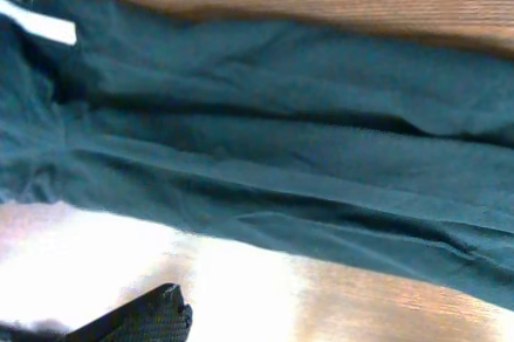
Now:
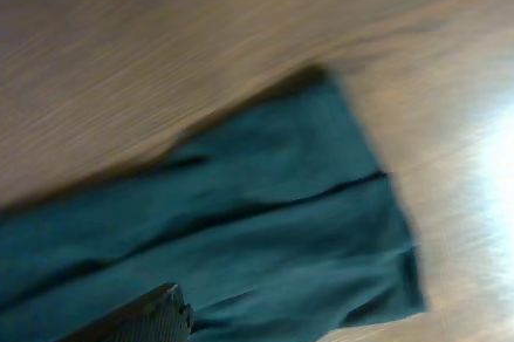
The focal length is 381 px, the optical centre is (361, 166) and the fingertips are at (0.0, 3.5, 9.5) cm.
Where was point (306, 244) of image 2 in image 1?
out of view
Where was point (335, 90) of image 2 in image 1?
out of view
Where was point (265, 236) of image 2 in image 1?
out of view
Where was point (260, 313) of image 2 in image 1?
[510, 260]
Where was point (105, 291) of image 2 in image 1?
[394, 157]
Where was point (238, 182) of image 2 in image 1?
out of view
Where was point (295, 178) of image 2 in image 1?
out of view
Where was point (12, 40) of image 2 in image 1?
out of view
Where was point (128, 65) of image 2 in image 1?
out of view
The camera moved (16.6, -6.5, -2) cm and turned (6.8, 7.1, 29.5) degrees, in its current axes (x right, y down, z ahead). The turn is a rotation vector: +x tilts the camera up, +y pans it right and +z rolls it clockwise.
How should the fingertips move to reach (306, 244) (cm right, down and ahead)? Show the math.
In image 1: out of view, so can't triangulate
Estimated depth: about 24.3 cm
Right of the camera = (x - centre x) * depth / focal length = (306 - 361) * 24.3 / 381 = -3.5 cm
Down from the camera = (y - centre y) * depth / focal length = (244 - 166) * 24.3 / 381 = 5.0 cm
Offset = (right, down, depth) - fingertips = (-3.5, 5.0, 24.3) - (0.0, 3.5, 9.5) = (-3.5, 1.5, 14.8) cm
Between the fingers? no
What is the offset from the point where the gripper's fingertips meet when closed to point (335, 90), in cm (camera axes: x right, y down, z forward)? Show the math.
In image 1: out of view, so can't triangulate
Estimated depth: about 23.1 cm
Right of the camera = (x - centre x) * depth / focal length = (335 - 361) * 23.1 / 381 = -1.6 cm
Down from the camera = (y - centre y) * depth / focal length = (90 - 166) * 23.1 / 381 = -4.6 cm
Offset = (right, down, depth) - fingertips = (-1.6, -4.6, 23.1) - (0.0, 3.5, 9.5) = (-1.6, -8.1, 13.6) cm
Between the fingers? no
